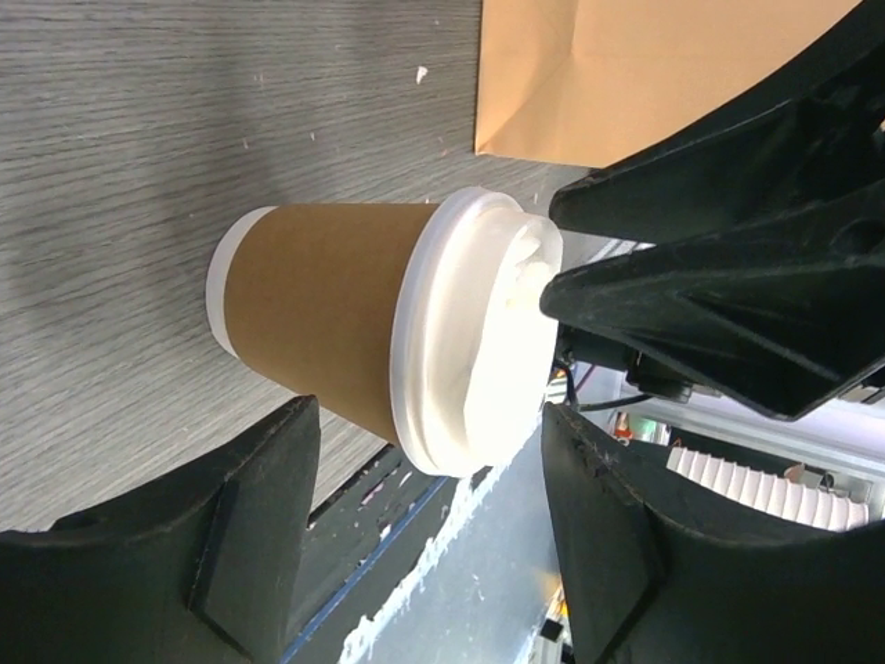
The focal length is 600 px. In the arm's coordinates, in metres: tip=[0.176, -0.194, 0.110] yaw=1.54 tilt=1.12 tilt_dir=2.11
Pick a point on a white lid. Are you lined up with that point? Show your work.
White lid: at (473, 345)
Spot straight below the gripper: (389, 396)
Error right in the picture ≈ 0.015 m
Error up in the picture ≈ 0.012 m
Picture right, in the arm's axes = (cos(yaw), sin(yaw)) = (cos(1.54), sin(1.54)) = (0.031, 1.000)
Picture up, in the arm's axes = (-sin(yaw), cos(yaw)) = (-1.000, 0.031)
Move = error right * picture right + error up * picture up = 0.015 * (0.031, 1.000) + 0.012 * (-1.000, 0.031) = (-0.012, 0.015) m
New position = tip + move = (0.176, -0.194) + (-0.012, 0.015) = (0.164, -0.179) m
Distance to move = sqrt((-0.012)^2 + 0.015^2) = 0.019 m
Lined up (within 0.02 m)? 0.019 < 0.02, so yes
